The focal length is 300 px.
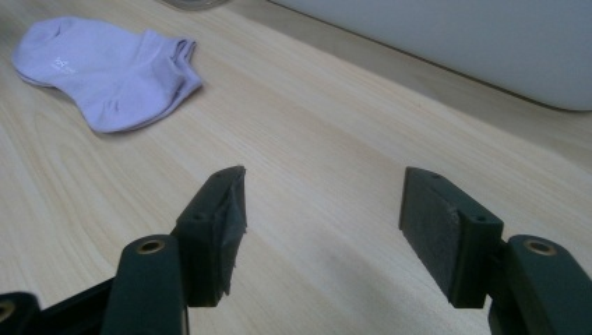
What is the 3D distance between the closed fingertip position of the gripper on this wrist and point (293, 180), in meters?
0.061

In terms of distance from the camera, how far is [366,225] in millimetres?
154

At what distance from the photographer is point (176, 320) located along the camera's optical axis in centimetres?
4.8

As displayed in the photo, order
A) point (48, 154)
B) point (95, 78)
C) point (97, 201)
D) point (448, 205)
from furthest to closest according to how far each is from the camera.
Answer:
point (95, 78) > point (48, 154) > point (97, 201) > point (448, 205)

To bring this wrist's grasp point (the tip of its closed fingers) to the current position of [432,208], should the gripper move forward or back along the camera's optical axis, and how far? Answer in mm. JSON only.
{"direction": "back", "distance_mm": 29}

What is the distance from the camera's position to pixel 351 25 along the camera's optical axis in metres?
0.232

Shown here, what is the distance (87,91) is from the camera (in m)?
0.225

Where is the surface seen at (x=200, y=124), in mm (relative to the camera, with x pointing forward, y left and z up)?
(205, 64, 30)

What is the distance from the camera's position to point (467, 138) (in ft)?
0.576

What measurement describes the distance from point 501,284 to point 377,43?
0.665 feet

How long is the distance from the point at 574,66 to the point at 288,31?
0.187 m

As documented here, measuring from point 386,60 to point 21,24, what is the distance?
1.152 feet

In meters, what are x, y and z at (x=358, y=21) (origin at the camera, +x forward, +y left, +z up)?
(0.224, -0.047, 0.109)

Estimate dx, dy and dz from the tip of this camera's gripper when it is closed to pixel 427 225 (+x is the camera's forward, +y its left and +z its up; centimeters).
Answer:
(-2.6, -2.9, -0.8)

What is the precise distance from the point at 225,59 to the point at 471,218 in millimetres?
219

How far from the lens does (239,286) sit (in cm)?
14.6

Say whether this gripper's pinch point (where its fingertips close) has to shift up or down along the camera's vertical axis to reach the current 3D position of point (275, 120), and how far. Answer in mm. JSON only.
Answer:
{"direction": "up", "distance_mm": 39}

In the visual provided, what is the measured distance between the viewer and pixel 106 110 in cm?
21.3

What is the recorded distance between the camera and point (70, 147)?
0.677 ft

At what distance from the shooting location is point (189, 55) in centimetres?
24.0

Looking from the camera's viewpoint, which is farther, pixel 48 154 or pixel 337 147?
pixel 48 154

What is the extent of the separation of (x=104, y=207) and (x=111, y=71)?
119 mm

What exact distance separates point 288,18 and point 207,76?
0.293 ft

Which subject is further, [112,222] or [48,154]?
[48,154]

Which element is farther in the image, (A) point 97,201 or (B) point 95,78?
(B) point 95,78

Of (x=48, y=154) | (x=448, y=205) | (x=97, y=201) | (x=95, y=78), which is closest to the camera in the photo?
(x=448, y=205)

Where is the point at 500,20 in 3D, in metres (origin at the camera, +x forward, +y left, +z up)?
(0.157, -0.108, 0.078)
